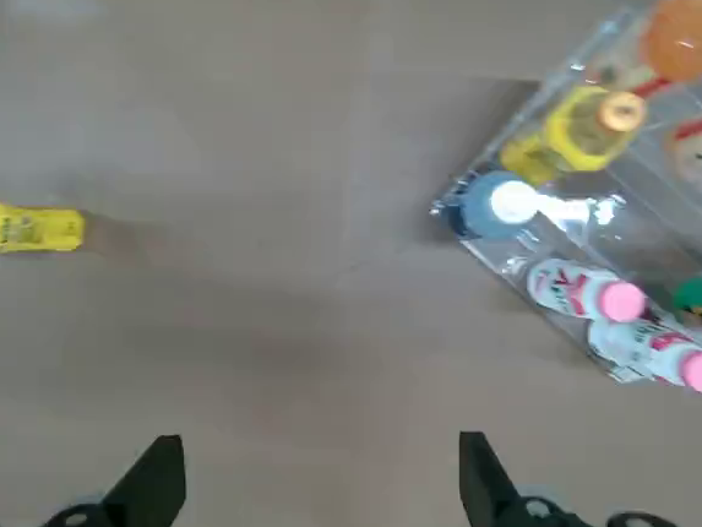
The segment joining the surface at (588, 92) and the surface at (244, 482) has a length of 65.9 cm.
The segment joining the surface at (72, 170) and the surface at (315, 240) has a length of 36.8 cm.
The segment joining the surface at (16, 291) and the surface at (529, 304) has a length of 74.9 cm.
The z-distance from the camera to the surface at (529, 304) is 66.2 cm.
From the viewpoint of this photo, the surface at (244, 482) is 69.5 cm away.
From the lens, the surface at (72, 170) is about 68.6 cm away.
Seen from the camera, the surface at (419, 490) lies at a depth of 68.2 cm.
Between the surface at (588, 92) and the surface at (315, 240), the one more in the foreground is the surface at (588, 92).
